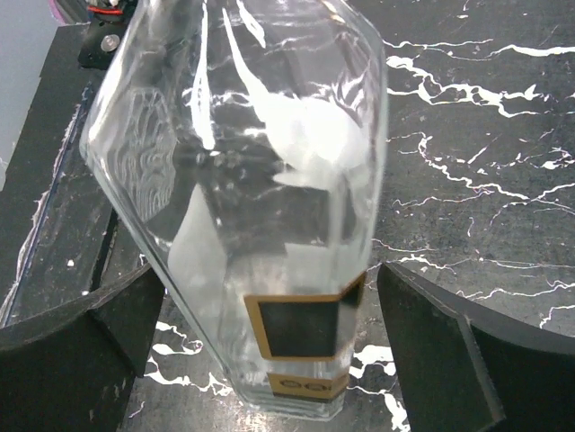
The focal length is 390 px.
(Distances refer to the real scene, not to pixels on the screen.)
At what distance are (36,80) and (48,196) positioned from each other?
137mm

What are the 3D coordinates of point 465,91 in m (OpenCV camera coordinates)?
(0.131, -0.092, 0.291)

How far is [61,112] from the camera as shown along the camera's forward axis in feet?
1.173

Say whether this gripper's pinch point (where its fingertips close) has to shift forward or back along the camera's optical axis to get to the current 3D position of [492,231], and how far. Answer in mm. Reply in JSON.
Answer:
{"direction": "forward", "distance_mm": 104}

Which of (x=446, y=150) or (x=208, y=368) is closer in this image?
(x=208, y=368)

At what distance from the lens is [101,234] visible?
0.310 metres

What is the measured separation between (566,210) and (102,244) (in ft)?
1.085

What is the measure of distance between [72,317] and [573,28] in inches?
14.52

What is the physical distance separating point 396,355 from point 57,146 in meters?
0.343

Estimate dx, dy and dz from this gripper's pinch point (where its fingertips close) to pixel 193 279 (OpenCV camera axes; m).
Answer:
(-0.018, -0.004, -0.047)

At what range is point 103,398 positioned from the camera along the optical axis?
9.6cm

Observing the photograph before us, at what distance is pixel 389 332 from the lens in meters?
0.137

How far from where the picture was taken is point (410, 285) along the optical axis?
11.6 cm

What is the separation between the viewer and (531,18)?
0.302m

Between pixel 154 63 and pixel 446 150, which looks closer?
pixel 154 63

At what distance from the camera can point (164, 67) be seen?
0.090m

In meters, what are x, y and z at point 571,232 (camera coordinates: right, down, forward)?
(0.176, 0.010, 0.245)

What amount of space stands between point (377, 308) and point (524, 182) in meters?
0.128

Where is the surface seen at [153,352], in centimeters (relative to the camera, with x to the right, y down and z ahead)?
(-9.3, 9.4, 26.6)

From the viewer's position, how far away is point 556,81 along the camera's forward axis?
0.281 metres

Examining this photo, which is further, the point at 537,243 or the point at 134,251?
the point at 134,251

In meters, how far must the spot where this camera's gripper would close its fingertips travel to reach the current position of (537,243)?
0.189

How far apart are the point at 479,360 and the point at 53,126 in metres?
0.392

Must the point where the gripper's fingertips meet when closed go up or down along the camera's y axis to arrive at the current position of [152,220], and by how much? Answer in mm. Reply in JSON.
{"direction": "up", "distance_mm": 19}

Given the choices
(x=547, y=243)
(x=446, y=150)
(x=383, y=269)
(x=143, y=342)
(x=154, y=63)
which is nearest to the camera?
(x=154, y=63)

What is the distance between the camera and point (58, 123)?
1.159 feet

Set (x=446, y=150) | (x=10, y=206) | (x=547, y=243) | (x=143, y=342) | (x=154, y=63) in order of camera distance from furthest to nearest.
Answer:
(x=10, y=206) → (x=446, y=150) → (x=547, y=243) → (x=143, y=342) → (x=154, y=63)
